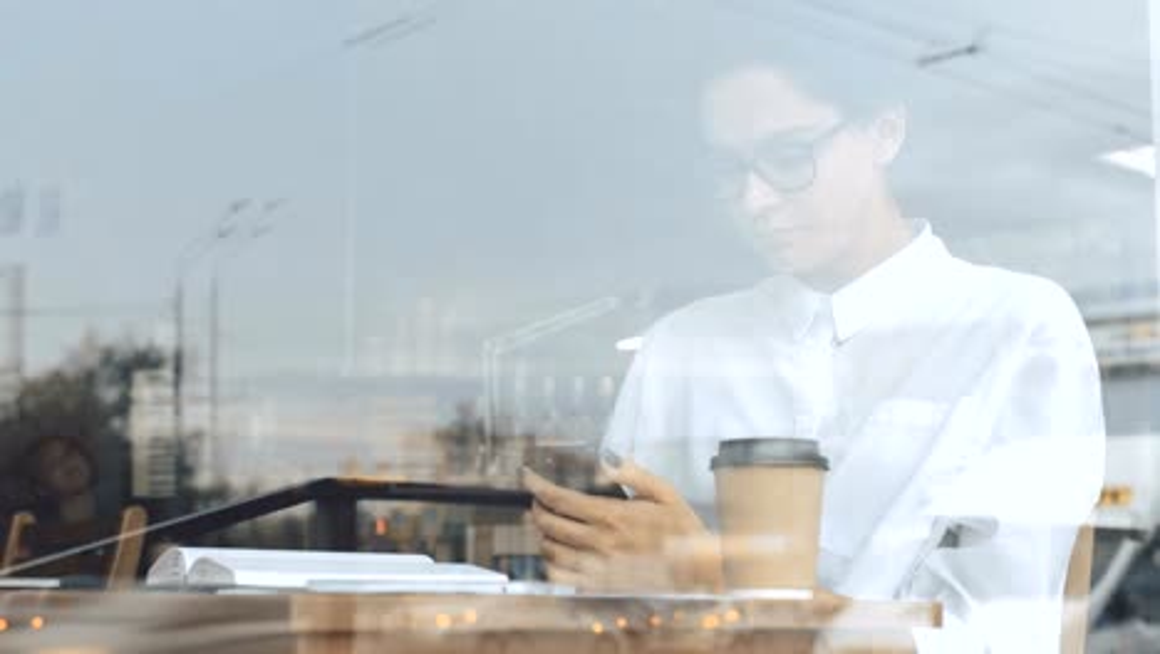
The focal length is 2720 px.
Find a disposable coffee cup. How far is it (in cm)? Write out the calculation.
Location: (769, 511)
Opposite edges: (767, 439), (772, 588)
Size in the image = sqrt((772 - 767)^2 + (588 - 439)^2) = 149 px
Physical size ≈ 10.2 cm
Depth = focal length * physical size / size in the image = 2720 * 10.2 / 149 = 186.2 cm
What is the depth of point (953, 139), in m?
2.281
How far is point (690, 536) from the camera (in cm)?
191.2
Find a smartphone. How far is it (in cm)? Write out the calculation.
Location: (573, 469)
Opposite edges: (534, 452), (625, 494)
Size in the image = sqrt((625 - 534)^2 + (494 - 452)^2) = 100 px
Physical size ≈ 8.3 cm
Depth = focal length * physical size / size in the image = 2720 * 8.3 / 100 = 225.8 cm
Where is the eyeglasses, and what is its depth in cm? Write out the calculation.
Location: (774, 164)
Opposite edges: (717, 184), (846, 125)
Size in the image = sqrt((846 - 717)^2 + (184 - 125)^2) = 142 px
Physical size ≈ 11.5 cm
Depth = focal length * physical size / size in the image = 2720 * 11.5 / 142 = 220.3 cm
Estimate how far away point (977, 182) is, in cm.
227.9
